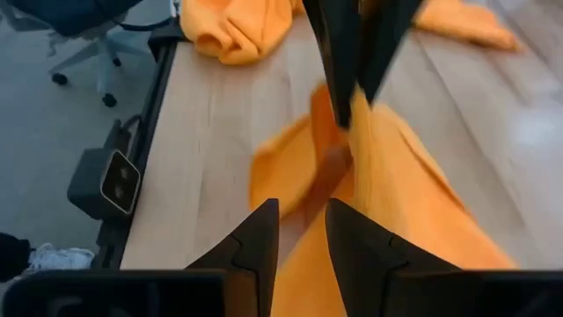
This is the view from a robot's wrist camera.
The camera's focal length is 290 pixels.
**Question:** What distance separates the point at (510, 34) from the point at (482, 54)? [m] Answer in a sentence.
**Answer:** The distance from the point at (510, 34) to the point at (482, 54) is 0.040 metres.

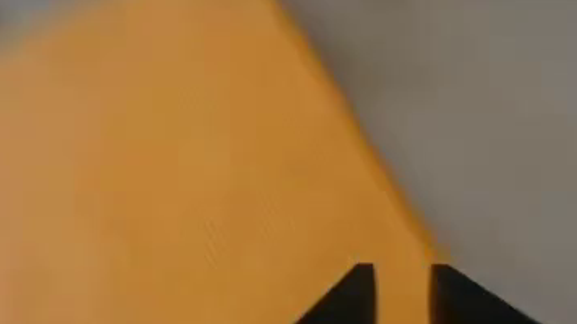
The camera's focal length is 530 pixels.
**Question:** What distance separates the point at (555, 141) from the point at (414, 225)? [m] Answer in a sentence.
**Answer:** The distance from the point at (555, 141) to the point at (414, 225) is 0.053 metres.

